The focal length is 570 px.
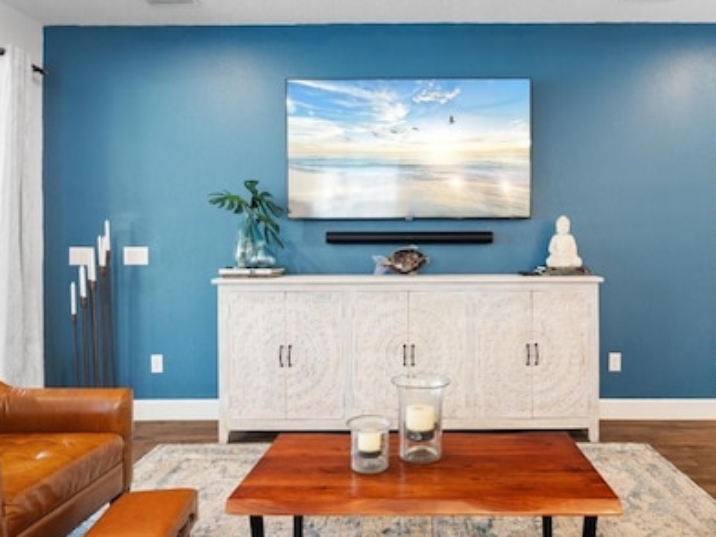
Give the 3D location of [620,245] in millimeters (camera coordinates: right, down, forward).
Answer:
(1800, -156, 3732)

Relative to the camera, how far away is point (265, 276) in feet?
12.0

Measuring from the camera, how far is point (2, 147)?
362 cm

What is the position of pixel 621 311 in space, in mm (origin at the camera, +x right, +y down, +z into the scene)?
(1810, 294, 3732)

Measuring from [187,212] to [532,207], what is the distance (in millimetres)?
2364

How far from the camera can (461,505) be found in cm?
157

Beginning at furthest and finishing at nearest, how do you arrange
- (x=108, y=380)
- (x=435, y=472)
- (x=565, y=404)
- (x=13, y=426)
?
(x=108, y=380) > (x=565, y=404) > (x=13, y=426) > (x=435, y=472)

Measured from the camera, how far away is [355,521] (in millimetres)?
2420

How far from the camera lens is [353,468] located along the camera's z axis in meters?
1.85

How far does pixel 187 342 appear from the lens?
406 cm

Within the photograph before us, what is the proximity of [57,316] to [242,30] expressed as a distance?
2330 millimetres

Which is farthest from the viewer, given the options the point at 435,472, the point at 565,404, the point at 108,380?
the point at 108,380

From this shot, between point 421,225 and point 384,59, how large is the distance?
3.80ft

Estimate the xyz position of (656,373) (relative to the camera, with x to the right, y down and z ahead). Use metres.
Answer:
(2.04, 0.72, 3.71)

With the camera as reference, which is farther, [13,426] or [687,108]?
[687,108]

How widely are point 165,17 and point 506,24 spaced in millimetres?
2261

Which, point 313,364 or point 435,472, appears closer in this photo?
point 435,472

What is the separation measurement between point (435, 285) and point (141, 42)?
2.62m

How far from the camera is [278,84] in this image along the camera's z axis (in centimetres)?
396

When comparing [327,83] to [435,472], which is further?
[327,83]

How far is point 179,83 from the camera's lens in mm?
4043

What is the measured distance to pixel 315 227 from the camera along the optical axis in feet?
13.0

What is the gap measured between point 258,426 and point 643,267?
2.73 meters
